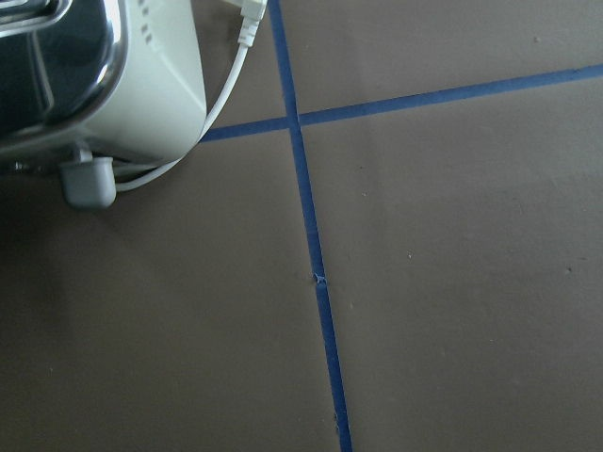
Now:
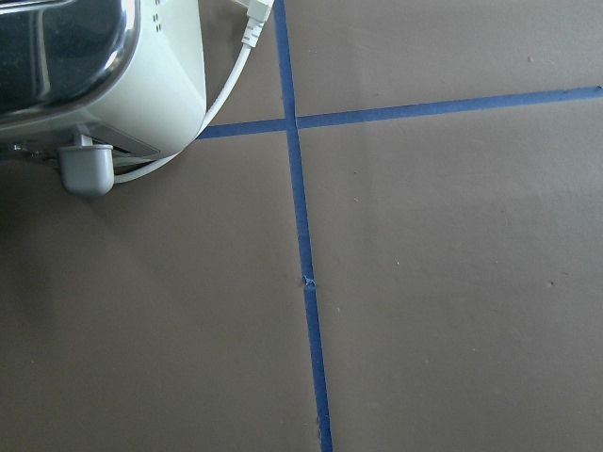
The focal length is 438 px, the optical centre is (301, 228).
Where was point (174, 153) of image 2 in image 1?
[177, 158]
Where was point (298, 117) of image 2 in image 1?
[299, 114]
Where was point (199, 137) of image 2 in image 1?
[201, 141]
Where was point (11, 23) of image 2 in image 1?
[0, 44]
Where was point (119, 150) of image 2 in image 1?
[120, 160]
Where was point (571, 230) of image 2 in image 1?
[587, 214]
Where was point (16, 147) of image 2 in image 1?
[17, 165]
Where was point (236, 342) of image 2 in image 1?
[250, 343]
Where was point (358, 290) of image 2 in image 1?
[370, 286]
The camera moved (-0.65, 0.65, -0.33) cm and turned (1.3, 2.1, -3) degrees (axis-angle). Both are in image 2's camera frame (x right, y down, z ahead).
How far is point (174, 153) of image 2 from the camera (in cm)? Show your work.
Same point in image 1: (177, 158)
Lens distortion: small
Corrected for the turn = (177, 158) rotated by (-1.3, -2.1, 3) degrees = (164, 161)
Shift in x = 164 - 174 = -10 px
Pixels from centre = 164 - 301 = -137 px
Depth = (focal length * move right - pixels from centre * move ahead) / shift = (438 * (-0.65) - (-137) * (-0.33)) / (-10) = (-284.7 - 45.21) / (-10) = -329.91 / (-10) = 33.0 cm
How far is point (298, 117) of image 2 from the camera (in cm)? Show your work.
Same point in image 1: (299, 114)
Lens distortion: small
Corrected for the turn = (299, 114) rotated by (-1.3, -2.1, 3) degrees = (289, 124)
Shift in x = 289 - 298 = -9 px, too small to triangulate
Estimated depth: about 36.3 cm
